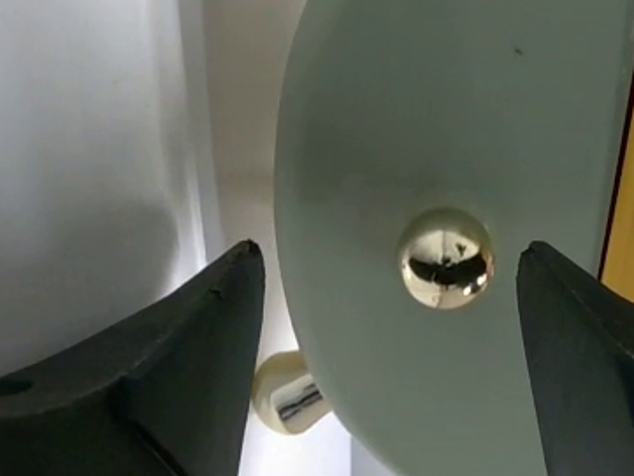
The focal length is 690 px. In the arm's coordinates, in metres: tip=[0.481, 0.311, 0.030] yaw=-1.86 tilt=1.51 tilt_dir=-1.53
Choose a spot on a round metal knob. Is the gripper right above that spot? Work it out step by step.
Round metal knob: at (446, 260)
Going straight down, the gripper lands at: (176, 248)
Error right in the picture: about 0.007 m
Error up in the picture: about -0.005 m
Picture right, in the arm's axes = (cos(yaw), sin(yaw)) = (cos(-1.86), sin(-1.86)) = (-0.285, -0.958)
Picture up, in the arm's axes = (-sin(yaw), cos(yaw)) = (0.958, -0.285)
Move = error right * picture right + error up * picture up = 0.007 * (-0.285, -0.958) + (-0.005) * (0.958, -0.285) = (-0.007, -0.005) m
New position = tip + move = (0.481, 0.311) + (-0.007, -0.005) = (0.474, 0.306) m
Distance to move = sqrt((-0.007)^2 + (-0.005)^2) = 0.009 m
Lined up (within 0.02 m)? 0.009 < 0.02, so yes
